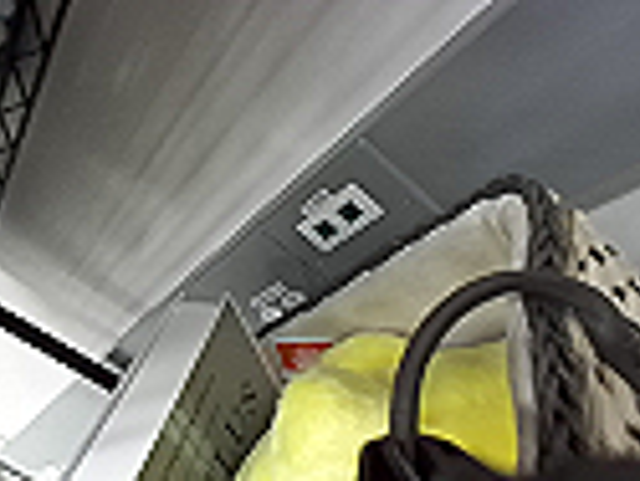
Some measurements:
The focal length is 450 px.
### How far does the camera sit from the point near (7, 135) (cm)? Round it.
38 centimetres

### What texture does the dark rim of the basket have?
A braided, woven texture

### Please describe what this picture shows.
The picture shows a tilted, blurry view of a fabric-lined basket, a soft yellow item, a dark curved handle and a box-like object with lettering on it, beneath a pale overhead surface.

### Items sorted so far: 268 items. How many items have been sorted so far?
A total of 268 items have been sorted so far.

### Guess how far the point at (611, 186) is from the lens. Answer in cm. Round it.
31 centimetres

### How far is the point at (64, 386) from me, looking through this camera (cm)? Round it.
82 centimetres

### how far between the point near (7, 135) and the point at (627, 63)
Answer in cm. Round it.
45 centimetres

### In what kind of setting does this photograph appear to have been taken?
The photograph shows an indoor storage area with items placed close together beneath a light-coloured overhead surface.

